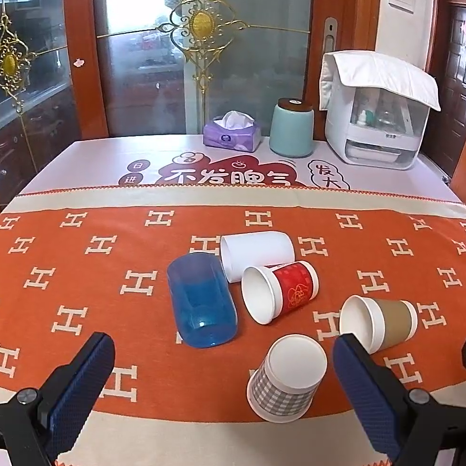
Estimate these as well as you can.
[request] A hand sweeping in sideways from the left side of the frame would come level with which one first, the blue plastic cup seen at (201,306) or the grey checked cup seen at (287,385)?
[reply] the blue plastic cup
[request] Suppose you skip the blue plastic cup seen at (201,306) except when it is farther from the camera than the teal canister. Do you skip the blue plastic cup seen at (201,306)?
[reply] yes
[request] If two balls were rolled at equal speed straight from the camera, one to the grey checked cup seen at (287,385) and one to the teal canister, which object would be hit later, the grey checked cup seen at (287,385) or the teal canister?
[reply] the teal canister
